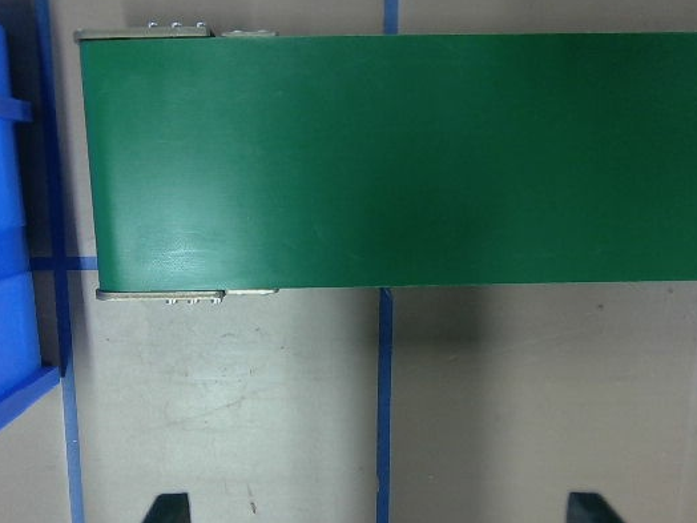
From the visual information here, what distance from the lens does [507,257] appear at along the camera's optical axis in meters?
0.387

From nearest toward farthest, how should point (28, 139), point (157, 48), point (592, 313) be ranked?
1. point (157, 48)
2. point (28, 139)
3. point (592, 313)

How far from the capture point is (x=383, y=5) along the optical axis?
432 mm

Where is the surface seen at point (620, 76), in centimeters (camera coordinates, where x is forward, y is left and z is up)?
(37.5, -16.2, 11.0)

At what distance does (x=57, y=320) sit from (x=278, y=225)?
0.652 ft

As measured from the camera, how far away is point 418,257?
0.385m

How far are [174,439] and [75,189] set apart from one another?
20.1 cm

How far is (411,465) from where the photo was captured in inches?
18.78

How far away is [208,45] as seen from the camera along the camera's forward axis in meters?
0.365

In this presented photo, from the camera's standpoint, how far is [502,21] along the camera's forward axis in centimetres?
43.6

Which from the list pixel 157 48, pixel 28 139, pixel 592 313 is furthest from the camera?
pixel 592 313

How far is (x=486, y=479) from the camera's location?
1.576ft

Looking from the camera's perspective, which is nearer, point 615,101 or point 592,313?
point 615,101

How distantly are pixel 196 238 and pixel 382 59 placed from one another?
15.6 cm

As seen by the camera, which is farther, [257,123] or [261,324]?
[261,324]

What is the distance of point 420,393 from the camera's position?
469 mm

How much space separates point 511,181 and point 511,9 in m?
0.137

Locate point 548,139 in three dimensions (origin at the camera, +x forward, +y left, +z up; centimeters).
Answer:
(37.9, -12.1, 7.4)

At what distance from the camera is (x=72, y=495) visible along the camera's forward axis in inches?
18.58

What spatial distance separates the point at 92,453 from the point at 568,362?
372mm

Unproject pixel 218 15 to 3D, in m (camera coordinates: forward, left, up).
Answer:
(0.430, 0.089, 0.169)

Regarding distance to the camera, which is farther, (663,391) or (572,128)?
(663,391)

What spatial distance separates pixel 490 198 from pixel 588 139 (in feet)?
0.225
